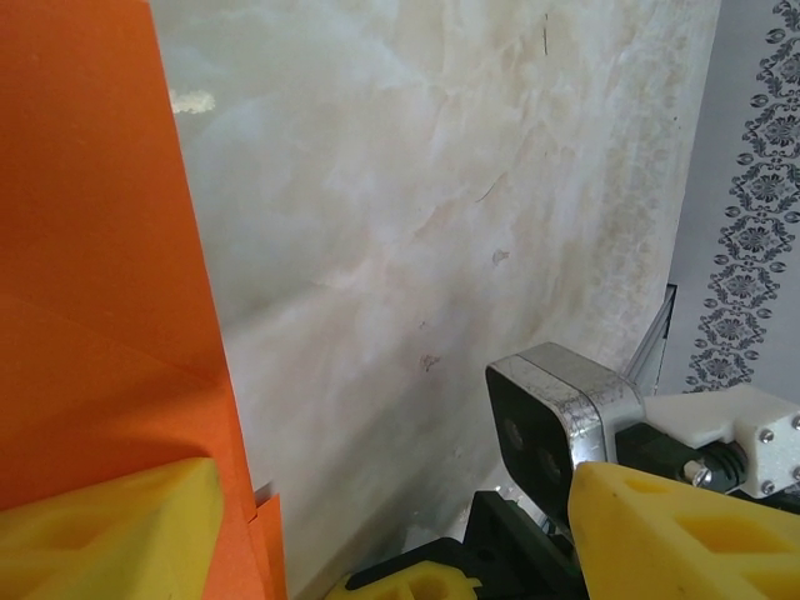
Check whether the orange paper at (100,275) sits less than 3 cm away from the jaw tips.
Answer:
No.
